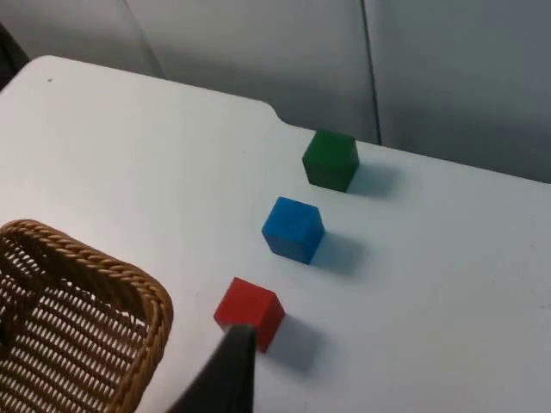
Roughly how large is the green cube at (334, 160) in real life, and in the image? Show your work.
Real size: about 7.1 cm
Opposite edges: (304, 153), (358, 167)
Size in the image = sqrt((358 - 304)^2 + (167 - 153)^2) = 56 px
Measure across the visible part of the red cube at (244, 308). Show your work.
Real size: about 6.5 cm
Opposite edges: (224, 297), (277, 327)
Size in the image = sqrt((277 - 224)^2 + (327 - 297)^2) = 61 px
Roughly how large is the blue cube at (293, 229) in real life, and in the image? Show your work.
Real size: about 6.8 cm
Opposite edges: (266, 220), (321, 239)
Size in the image = sqrt((321 - 266)^2 + (239 - 220)^2) = 58 px
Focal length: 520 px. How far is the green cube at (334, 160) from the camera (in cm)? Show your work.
Depth = focal length * real size / size in the image = 520 * 7.1 / 56 = 65.9 cm
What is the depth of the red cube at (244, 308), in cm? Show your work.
Depth = focal length * real size / size in the image = 520 * 6.5 / 61 = 55.4 cm
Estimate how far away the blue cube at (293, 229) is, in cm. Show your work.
Depth = focal length * real size / size in the image = 520 * 6.8 / 58 = 61.0 cm
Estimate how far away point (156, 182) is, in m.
0.725
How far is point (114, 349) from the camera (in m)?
0.545
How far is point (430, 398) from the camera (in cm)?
48.5
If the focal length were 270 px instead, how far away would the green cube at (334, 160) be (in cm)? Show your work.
Depth = focal length * real size / size in the image = 270 * 7.1 / 56 = 34.2 cm
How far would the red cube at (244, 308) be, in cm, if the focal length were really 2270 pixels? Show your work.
Depth = focal length * real size / size in the image = 2270 * 6.5 / 61 = 241.9 cm
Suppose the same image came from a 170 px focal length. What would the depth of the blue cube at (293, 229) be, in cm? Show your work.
Depth = focal length * real size / size in the image = 170 * 6.8 / 58 = 19.9 cm
